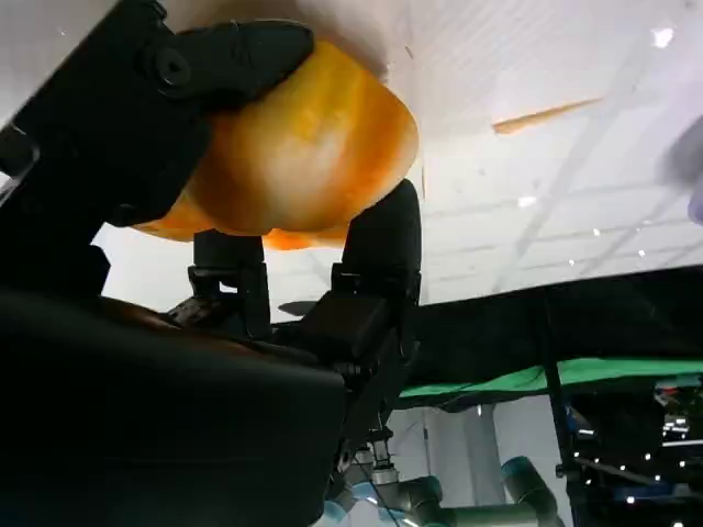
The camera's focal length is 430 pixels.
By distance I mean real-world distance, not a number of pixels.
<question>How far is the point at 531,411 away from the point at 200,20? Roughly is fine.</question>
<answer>Around 1739 millimetres</answer>
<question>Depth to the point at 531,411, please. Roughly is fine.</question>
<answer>Around 1591 millimetres</answer>
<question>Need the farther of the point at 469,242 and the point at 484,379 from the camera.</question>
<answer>The point at 484,379</answer>
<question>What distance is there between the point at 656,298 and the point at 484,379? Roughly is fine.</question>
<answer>Around 359 millimetres</answer>
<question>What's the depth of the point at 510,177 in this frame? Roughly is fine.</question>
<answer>Around 240 millimetres</answer>
